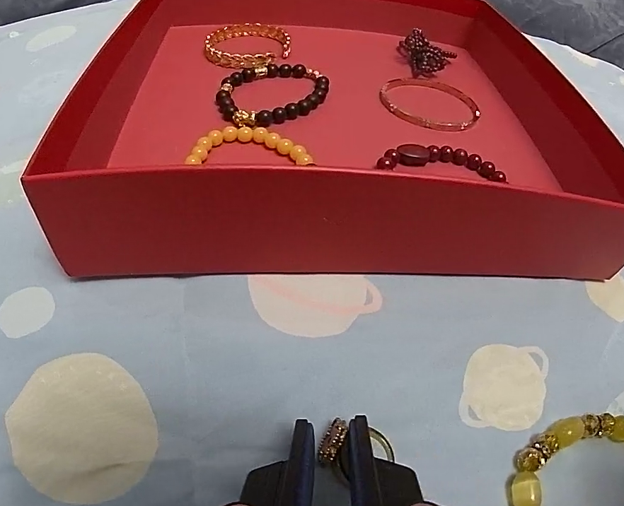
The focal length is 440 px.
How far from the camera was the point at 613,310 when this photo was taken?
16.6 cm

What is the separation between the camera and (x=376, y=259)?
0.152 meters

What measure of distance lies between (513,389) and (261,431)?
0.088 metres

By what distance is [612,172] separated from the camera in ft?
0.571

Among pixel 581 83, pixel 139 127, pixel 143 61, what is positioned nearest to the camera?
pixel 139 127

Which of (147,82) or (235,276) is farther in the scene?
(147,82)

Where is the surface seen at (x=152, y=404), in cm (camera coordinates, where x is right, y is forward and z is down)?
(-4.9, 12.1, 4.5)

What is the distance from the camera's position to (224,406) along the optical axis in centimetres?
12.4

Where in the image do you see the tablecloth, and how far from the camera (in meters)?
[187, 354], 0.133 meters

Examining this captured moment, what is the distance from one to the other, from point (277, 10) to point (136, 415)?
289 mm

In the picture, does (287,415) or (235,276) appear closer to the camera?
(287,415)

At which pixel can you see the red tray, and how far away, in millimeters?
(329,233), 139 millimeters

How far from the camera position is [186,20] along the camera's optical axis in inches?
11.27

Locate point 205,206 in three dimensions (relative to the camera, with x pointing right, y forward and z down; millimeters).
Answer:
(-31, 125, -14)

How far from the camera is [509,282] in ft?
0.548

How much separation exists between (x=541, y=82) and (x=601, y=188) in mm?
85

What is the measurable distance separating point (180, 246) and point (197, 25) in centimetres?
23.5

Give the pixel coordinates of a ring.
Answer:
[330, 444]

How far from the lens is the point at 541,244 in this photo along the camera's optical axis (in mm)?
150

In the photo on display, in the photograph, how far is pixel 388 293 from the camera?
0.156m
